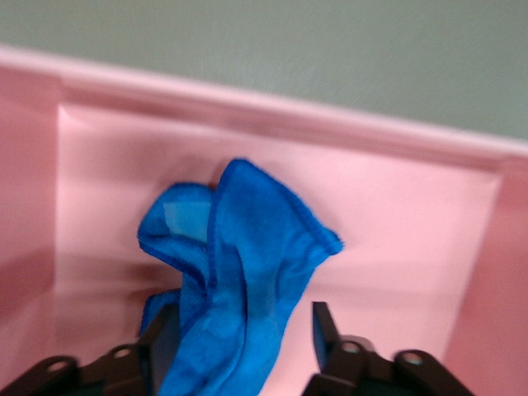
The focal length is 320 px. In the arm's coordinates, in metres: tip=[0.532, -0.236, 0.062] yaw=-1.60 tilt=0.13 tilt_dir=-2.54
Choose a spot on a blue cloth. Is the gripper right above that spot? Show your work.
Blue cloth: pixel (246, 243)
Where the gripper would land: (243, 284)
Error right in the picture: about 0.002 m
Error up in the picture: about 0.025 m
Picture right, in the arm's axes = (cos(yaw), sin(yaw)) = (cos(-1.60), sin(-1.60)) = (-0.029, -1.000)
Picture up, in the arm's axes = (-sin(yaw), cos(yaw)) = (1.000, -0.029)
Move = error right * picture right + error up * picture up = 0.002 * (-0.029, -1.000) + 0.025 * (1.000, -0.029) = (0.025, -0.003) m
Target = tip + move = (0.532, -0.236) + (0.025, -0.003) = (0.557, -0.239) m
Length of the move = sqrt(0.025^2 + (-0.003)^2) = 0.025 m
Lined up (within 0.02 m)? 0.025 >= 0.02, so no
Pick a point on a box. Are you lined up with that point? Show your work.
Box: pixel (424, 201)
Where the gripper would land: (243, 284)
Error right in the picture: about 0.130 m
Error up in the picture: about 0.042 m
Picture right, in the arm's axes = (cos(yaw), sin(yaw)) = (cos(-1.60), sin(-1.60)) = (-0.029, -1.000)
Picture up, in the arm's axes = (-sin(yaw), cos(yaw)) = (1.000, -0.029)
Move = error right * picture right + error up * picture up = 0.130 * (-0.029, -1.000) + 0.042 * (1.000, -0.029) = (0.038, -0.131) m
Target = tip + move = (0.532, -0.236) + (0.038, -0.131) = (0.570, -0.367) m
Length of the move = sqrt(0.038^2 + (-0.131)^2) = 0.136 m
Lined up (within 0.02 m)? 0.136 >= 0.02, so no
